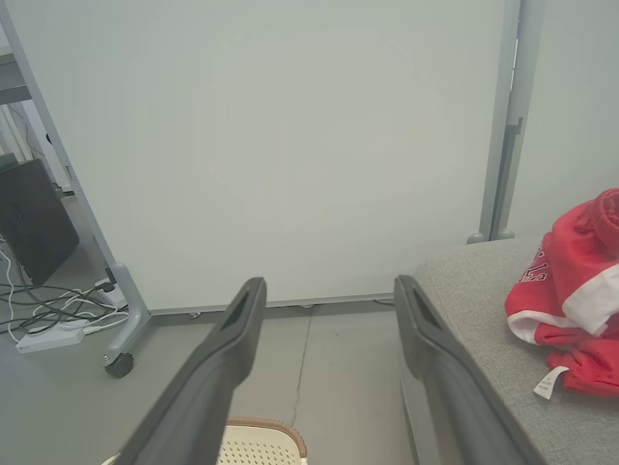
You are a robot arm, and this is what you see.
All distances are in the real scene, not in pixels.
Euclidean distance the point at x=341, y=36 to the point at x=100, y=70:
49cm
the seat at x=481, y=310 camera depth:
36cm
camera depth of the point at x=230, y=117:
70cm
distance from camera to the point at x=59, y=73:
69cm
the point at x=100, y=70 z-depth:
68cm
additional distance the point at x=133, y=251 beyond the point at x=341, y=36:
23cm
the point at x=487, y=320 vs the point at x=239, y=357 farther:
The point at x=487, y=320
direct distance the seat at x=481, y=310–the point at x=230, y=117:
61cm
